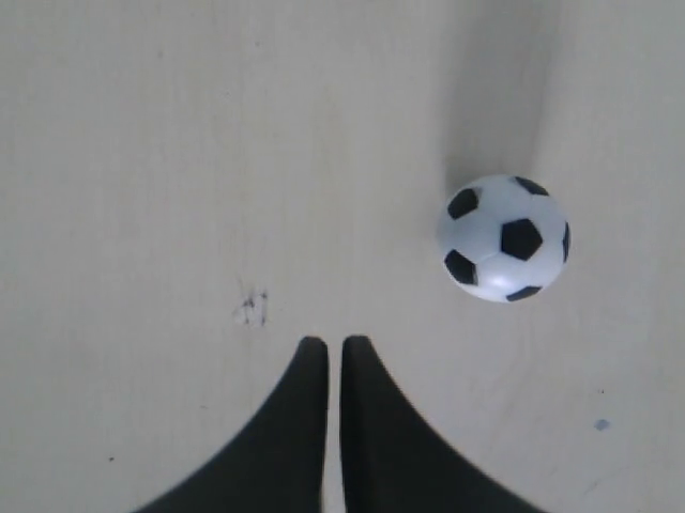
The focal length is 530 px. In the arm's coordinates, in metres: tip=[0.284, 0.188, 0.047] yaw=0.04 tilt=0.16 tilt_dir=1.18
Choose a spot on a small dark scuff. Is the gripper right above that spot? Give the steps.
Small dark scuff: at (252, 308)
Spot straight below the gripper: (326, 300)
Error right in the picture ~ -0.024 m
Error up in the picture ~ -0.002 m
Picture right, in the arm's axes = (cos(yaw), sin(yaw)) = (cos(0.04), sin(0.04)) = (0.999, 0.040)
Picture up, in the arm's axes = (-sin(yaw), cos(yaw)) = (-0.040, 0.999)
Move = error right * picture right + error up * picture up = -0.024 * (0.999, 0.040) + (-0.002) * (-0.040, 0.999) = (-0.024, -0.003) m
New position = tip + move = (0.284, 0.188) + (-0.024, -0.003) = (0.260, 0.185) m
Length of the move = sqrt((-0.024)**2 + (-0.003)**2) = 0.024 m
Lined up (within 0.02 m)? 0.024 >= 0.02, so no
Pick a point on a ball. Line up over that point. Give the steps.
Ball: at (503, 238)
Spot straight below the gripper: (326, 300)
Error right in the picture ~ 0.042 m
Error up in the picture ~ 0.029 m
Picture right, in the arm's axes = (cos(yaw), sin(yaw)) = (cos(0.04), sin(0.04)) = (0.999, 0.040)
Picture up, in the arm's axes = (-sin(yaw), cos(yaw)) = (-0.040, 0.999)
Move = error right * picture right + error up * picture up = 0.042 * (0.999, 0.040) + 0.029 * (-0.040, 0.999) = (0.041, 0.031) m
New position = tip + move = (0.284, 0.188) + (0.041, 0.031) = (0.325, 0.219) m
Length of the move = sqrt(0.041**2 + 0.031**2) = 0.051 m
Lined up before the move (within 0.02 m)? 0.051 >= 0.02, so no
